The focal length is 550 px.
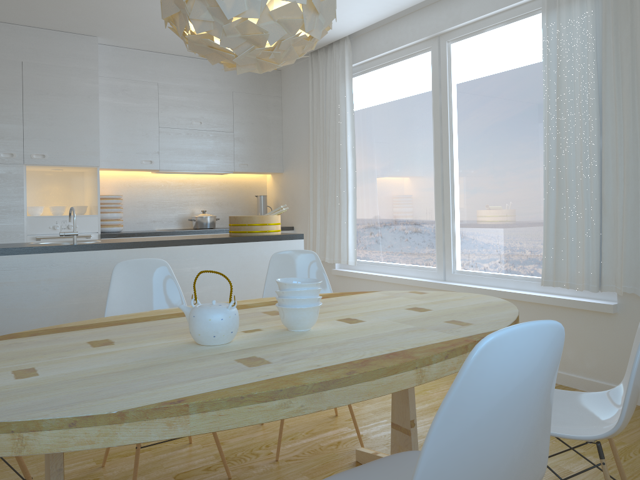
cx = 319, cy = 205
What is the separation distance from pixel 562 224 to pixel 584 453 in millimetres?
1322

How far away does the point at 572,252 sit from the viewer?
324 cm

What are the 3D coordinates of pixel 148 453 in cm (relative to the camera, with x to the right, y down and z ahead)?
(-80, 115, 257)

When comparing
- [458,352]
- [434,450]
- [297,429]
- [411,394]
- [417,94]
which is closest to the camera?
[434,450]

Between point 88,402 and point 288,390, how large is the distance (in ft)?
1.34

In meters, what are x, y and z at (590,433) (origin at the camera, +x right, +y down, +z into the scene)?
(0.76, 0.64, 1.55)

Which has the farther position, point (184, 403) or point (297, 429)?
point (297, 429)

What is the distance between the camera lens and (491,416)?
957 mm

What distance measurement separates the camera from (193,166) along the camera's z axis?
5604mm

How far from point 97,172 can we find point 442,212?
9.86 feet

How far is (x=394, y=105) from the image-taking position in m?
4.81

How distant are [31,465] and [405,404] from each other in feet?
5.56

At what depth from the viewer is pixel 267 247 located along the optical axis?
379cm

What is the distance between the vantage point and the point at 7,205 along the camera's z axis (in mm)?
4492

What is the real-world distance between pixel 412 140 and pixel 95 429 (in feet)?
12.7

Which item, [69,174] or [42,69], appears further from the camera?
[69,174]

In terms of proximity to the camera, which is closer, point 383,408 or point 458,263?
point 383,408

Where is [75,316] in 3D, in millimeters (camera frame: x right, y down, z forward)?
(-1365, 624, 3094)

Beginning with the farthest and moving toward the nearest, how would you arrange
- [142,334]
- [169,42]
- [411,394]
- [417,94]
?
[169,42], [417,94], [411,394], [142,334]

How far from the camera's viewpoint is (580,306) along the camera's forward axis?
327 centimetres

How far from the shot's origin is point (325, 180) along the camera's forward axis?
537cm

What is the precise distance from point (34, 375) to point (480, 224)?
130 inches

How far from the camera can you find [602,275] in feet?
10.2
